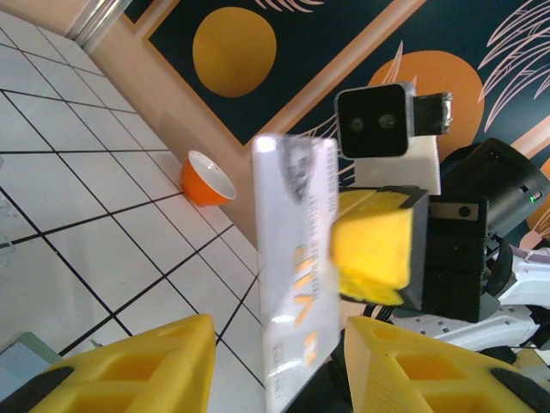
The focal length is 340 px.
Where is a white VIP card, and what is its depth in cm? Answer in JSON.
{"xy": [295, 168], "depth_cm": 10.6}
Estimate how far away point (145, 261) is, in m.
0.402
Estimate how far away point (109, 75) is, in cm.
73.1
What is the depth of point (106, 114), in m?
0.579
